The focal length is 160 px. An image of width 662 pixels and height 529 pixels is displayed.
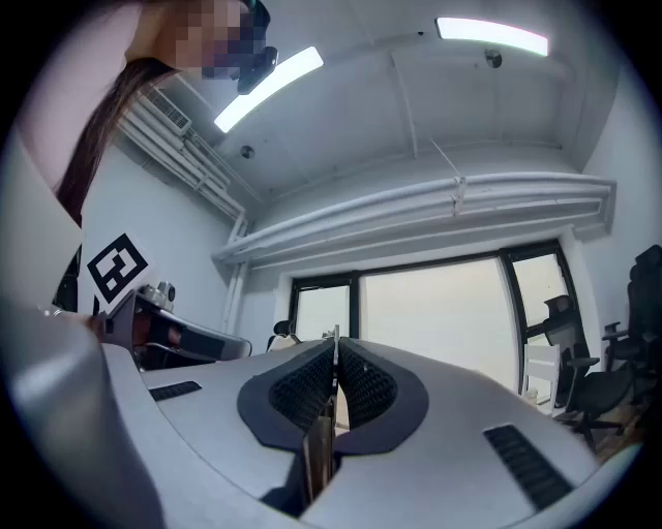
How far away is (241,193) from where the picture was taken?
7.599ft

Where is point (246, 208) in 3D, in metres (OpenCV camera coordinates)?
(-1.537, -0.941, 2.403)

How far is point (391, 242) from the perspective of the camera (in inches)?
58.80

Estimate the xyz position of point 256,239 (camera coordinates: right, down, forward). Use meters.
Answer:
(-0.887, -0.260, 1.615)

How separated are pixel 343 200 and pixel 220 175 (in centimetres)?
188.0

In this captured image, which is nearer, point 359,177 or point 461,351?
point 461,351

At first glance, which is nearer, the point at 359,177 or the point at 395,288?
the point at 395,288

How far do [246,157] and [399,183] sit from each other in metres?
1.91

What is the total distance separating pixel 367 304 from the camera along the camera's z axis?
1706mm

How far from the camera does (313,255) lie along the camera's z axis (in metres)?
1.85

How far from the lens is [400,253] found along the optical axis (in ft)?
4.62

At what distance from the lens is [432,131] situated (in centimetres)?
143.2

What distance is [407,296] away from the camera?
60.96 inches

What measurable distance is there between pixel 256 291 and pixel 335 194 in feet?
5.79

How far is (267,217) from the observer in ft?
8.22

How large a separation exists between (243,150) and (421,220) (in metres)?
2.16

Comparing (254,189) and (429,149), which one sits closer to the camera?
(429,149)
